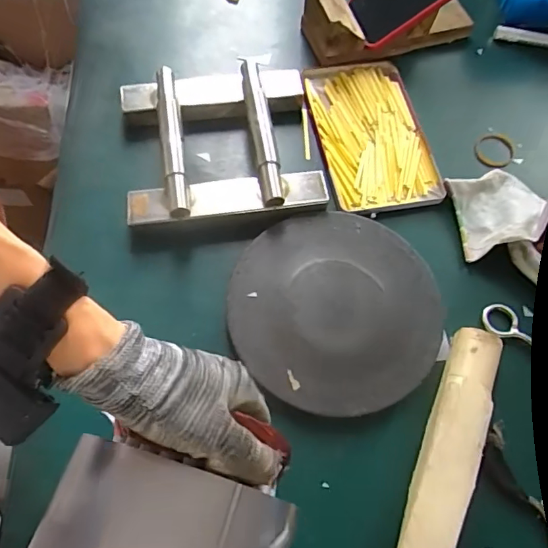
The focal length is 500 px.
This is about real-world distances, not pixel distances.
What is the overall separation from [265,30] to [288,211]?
0.276 m

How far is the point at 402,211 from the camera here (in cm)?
52.2

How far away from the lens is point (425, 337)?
17.44 inches

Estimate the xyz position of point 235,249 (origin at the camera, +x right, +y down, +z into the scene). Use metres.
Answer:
(-0.037, -0.024, 0.480)

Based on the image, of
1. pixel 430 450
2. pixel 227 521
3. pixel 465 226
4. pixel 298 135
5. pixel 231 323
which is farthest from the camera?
pixel 298 135

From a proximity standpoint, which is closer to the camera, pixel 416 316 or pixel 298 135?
pixel 416 316

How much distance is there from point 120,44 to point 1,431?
0.487m

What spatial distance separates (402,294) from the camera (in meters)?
0.461

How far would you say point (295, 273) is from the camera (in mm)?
470

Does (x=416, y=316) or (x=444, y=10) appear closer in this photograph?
(x=416, y=316)

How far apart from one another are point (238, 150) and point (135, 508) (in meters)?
0.386

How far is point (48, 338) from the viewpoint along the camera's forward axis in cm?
25.1

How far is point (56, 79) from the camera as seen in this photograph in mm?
1157

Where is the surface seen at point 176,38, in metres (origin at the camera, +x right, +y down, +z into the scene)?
(-0.120, -0.288, 0.611)

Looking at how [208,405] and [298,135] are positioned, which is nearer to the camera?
[208,405]

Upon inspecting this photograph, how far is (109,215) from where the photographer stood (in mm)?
494

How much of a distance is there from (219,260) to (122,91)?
220mm

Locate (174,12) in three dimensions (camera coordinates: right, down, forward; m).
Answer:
(-0.124, -0.327, 0.624)

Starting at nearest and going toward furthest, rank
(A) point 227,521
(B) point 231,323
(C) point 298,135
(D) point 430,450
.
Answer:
(A) point 227,521, (D) point 430,450, (B) point 231,323, (C) point 298,135

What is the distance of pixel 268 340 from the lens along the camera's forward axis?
0.443 m

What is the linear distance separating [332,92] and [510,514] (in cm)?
46.0

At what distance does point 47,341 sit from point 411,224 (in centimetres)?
37.8

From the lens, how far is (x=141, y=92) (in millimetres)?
533
